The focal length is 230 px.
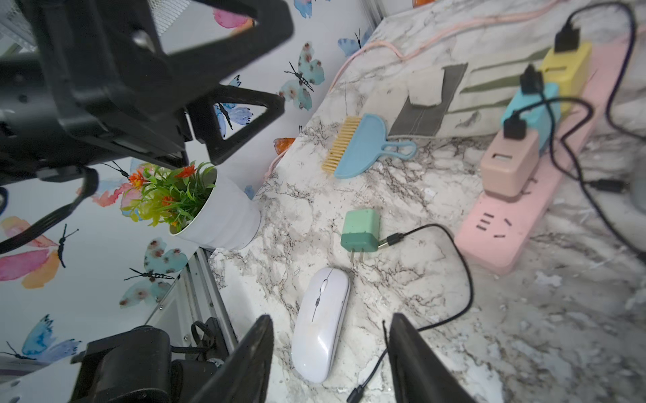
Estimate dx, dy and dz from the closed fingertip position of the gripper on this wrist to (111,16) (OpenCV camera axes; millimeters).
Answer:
(-65, -102, -27)

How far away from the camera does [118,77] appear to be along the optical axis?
67 mm

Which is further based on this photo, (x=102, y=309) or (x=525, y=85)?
(x=102, y=309)

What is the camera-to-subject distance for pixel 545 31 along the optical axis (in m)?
0.290

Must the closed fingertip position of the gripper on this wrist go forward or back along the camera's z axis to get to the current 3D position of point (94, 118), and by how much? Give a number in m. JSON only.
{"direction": "back", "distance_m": 0.017}

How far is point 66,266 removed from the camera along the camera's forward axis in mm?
412

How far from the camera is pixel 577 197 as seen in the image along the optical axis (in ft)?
0.636

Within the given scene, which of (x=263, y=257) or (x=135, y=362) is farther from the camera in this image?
(x=263, y=257)

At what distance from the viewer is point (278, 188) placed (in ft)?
1.550

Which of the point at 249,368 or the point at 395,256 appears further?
the point at 395,256

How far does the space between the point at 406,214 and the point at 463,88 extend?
187mm

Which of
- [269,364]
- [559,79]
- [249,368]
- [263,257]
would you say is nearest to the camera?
[249,368]

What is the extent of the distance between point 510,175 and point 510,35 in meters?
0.278

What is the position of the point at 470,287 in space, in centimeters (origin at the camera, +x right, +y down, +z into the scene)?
(13.3, 7.4, 20.5)

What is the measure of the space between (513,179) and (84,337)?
2.427ft

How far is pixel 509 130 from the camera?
0.565ft

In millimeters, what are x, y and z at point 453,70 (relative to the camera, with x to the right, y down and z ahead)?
(194, -183, 340)

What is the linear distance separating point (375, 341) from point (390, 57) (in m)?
0.485

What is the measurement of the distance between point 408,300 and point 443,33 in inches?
16.88

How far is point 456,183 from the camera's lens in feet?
0.858

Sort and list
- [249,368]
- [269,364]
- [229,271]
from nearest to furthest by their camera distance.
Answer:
[249,368] < [269,364] < [229,271]

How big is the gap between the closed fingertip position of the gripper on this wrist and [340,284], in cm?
17.3

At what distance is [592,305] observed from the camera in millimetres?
161

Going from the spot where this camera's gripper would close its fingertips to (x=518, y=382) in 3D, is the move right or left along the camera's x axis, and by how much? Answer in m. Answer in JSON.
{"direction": "right", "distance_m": 0.140}

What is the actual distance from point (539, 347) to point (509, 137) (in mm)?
148

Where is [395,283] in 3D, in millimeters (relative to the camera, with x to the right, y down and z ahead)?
(77, 85, 246)

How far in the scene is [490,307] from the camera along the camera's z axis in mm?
192
